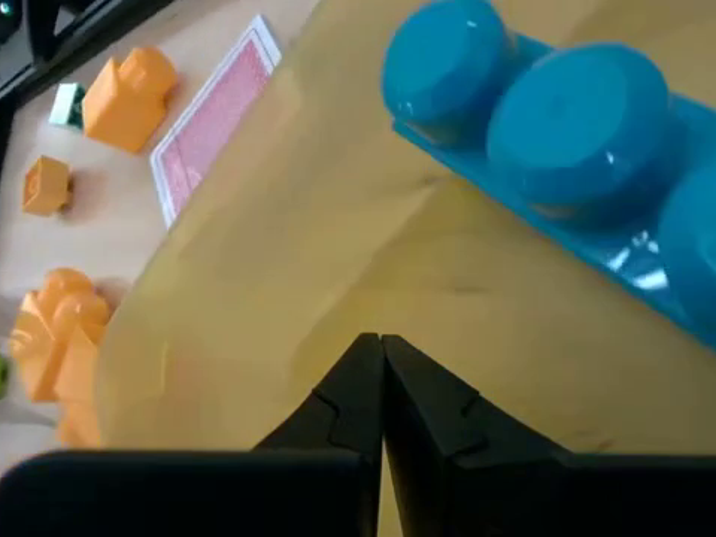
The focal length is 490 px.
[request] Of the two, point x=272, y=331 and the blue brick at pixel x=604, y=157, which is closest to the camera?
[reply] blue brick at pixel x=604, y=157
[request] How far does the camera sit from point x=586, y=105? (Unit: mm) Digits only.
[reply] 75
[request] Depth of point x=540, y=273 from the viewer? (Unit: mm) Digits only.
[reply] 132
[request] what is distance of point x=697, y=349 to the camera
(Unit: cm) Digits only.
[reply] 10.8
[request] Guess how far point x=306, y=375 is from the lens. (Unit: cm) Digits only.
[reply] 17.8
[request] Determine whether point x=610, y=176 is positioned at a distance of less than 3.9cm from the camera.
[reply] No.
